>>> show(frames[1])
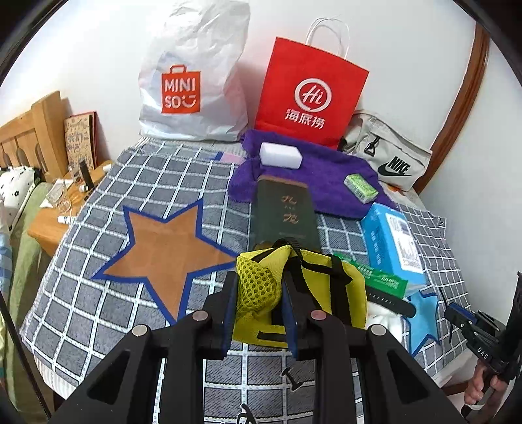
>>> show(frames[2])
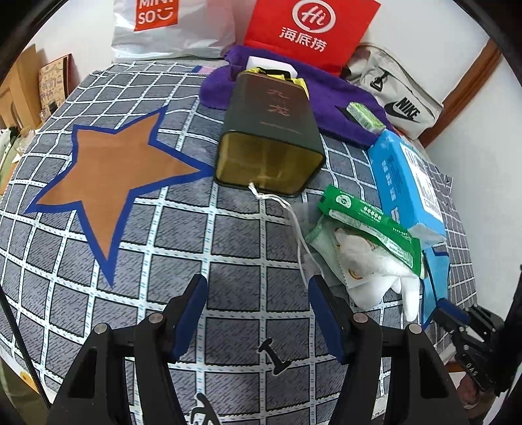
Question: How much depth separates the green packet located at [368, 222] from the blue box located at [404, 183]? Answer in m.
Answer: 0.026 m

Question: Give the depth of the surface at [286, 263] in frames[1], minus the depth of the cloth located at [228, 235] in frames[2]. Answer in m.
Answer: -0.034 m

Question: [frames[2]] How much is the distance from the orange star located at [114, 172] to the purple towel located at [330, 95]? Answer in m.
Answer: 0.398 m

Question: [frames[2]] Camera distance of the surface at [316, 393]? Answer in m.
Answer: 0.114 m

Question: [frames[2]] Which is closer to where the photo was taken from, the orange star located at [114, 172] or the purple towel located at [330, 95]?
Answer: The orange star

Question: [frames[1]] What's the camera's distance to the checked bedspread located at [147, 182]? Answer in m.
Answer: 0.302 m

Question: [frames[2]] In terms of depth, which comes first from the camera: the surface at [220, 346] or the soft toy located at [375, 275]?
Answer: The surface at [220, 346]

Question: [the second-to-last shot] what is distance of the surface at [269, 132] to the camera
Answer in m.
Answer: 0.430 m

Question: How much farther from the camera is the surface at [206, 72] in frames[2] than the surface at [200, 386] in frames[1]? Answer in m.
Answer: 0.204 m

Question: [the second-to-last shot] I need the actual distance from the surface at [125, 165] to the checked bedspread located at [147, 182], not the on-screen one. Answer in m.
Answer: 0.078 m

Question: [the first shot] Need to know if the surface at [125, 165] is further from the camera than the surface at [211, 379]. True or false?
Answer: True

